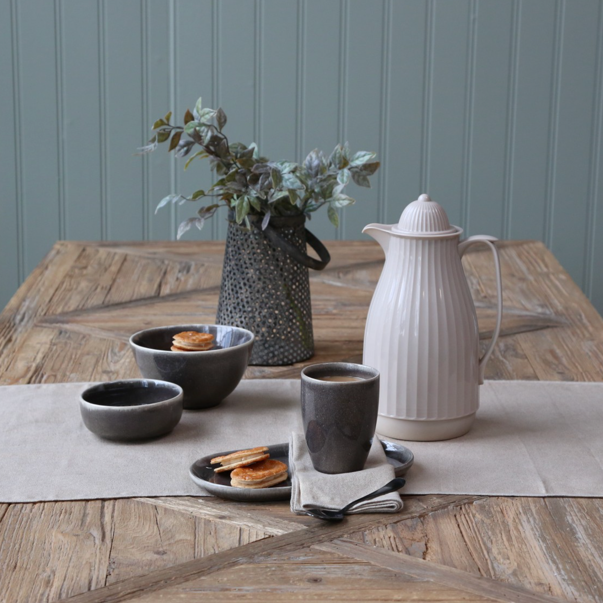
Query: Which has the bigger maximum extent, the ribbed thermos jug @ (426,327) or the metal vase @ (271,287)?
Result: the ribbed thermos jug
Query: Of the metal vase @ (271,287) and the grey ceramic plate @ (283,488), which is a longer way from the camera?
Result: the metal vase
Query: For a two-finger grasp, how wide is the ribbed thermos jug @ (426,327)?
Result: 0.5 ft
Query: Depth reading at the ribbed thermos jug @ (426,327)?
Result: 4.7 ft
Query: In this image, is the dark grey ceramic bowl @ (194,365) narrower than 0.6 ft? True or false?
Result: true
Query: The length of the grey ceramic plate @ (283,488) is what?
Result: 0.7 ft
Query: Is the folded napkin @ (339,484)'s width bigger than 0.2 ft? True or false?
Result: true
